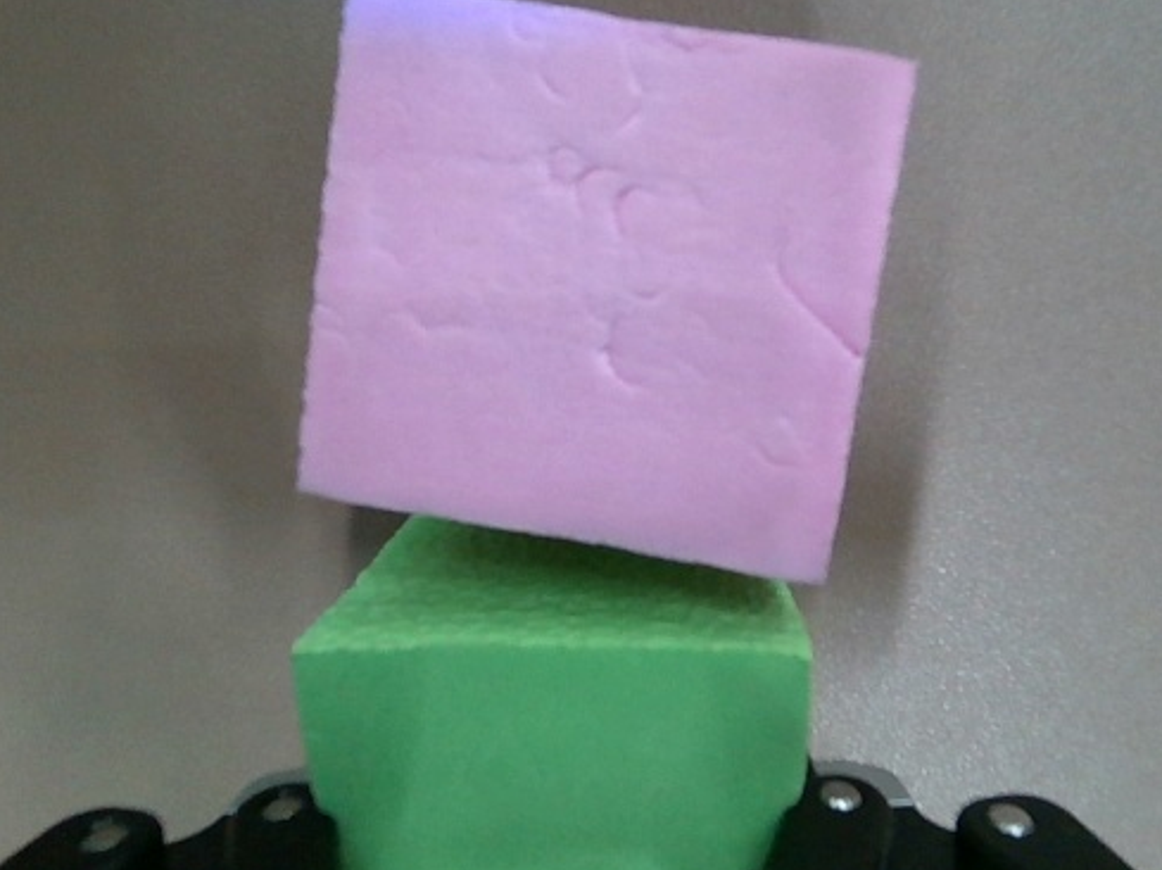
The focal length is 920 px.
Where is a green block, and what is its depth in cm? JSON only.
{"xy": [554, 730], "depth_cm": 10.4}
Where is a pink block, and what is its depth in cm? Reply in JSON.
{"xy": [602, 238], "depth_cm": 10.1}
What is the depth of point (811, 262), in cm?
9.9
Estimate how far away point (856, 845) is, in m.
0.103
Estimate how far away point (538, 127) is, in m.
0.100
